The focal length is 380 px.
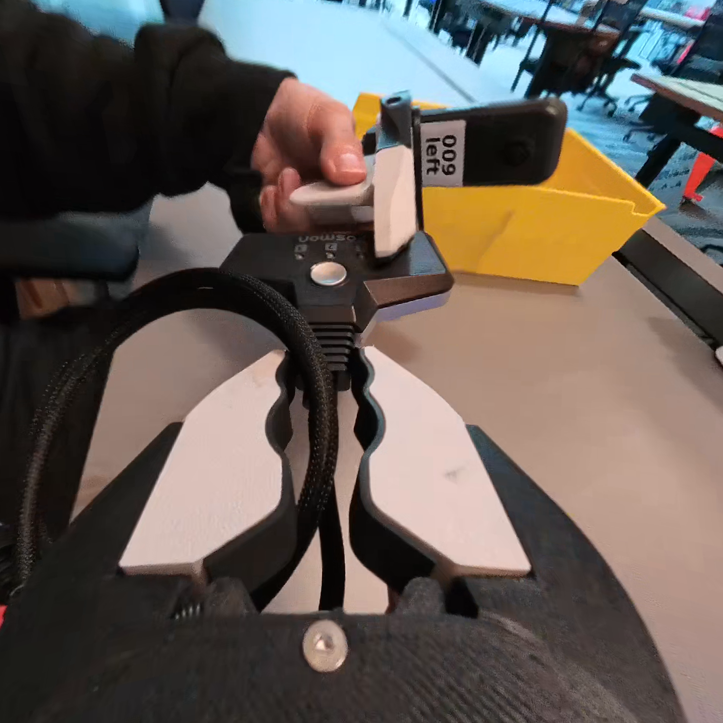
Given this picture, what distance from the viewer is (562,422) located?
0.323 metres

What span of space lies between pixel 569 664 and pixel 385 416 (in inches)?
2.20

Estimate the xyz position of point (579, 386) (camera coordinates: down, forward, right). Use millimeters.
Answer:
(24, 358, 189)

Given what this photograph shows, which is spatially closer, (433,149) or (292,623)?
(292,623)

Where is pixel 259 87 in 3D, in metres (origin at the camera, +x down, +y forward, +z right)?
(-0.161, 0.230, -0.062)

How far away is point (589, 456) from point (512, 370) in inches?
3.50

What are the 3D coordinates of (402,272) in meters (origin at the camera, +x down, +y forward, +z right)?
(-0.035, 0.157, 0.015)

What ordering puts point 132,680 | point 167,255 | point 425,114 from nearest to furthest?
1. point 132,680
2. point 425,114
3. point 167,255

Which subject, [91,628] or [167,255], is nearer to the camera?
[91,628]

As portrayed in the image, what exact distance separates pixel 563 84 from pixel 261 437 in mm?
3988

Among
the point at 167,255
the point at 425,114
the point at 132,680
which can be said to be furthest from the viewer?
the point at 167,255

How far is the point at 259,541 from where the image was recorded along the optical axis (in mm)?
65

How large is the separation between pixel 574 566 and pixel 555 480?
0.244 metres

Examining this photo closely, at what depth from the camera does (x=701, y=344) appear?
449 millimetres

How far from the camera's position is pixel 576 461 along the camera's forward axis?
0.298 metres

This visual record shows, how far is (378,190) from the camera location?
0.162 meters

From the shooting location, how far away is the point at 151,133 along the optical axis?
24.1 centimetres

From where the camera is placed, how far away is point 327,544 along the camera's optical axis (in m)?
0.110

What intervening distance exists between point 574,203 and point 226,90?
31.3 cm

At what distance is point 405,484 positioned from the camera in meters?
0.078

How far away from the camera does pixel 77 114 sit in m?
0.236

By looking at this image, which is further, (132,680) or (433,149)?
(433,149)

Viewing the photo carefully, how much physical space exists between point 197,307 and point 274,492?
8.7cm
